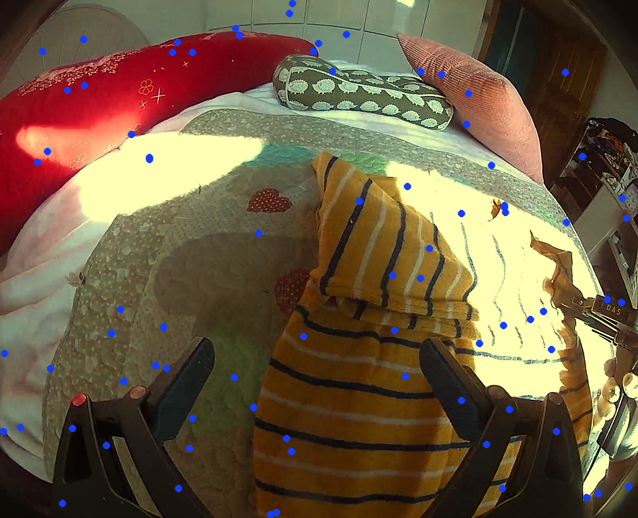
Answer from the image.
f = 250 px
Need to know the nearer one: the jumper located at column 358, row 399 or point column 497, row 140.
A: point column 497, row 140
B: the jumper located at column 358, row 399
B
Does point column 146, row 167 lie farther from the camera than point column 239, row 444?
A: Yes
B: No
A
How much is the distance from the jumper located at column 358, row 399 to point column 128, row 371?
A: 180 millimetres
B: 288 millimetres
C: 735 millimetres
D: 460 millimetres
A
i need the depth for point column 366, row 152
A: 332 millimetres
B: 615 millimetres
A
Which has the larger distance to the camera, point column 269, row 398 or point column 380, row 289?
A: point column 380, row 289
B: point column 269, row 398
A
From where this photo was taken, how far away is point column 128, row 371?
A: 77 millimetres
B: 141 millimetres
B
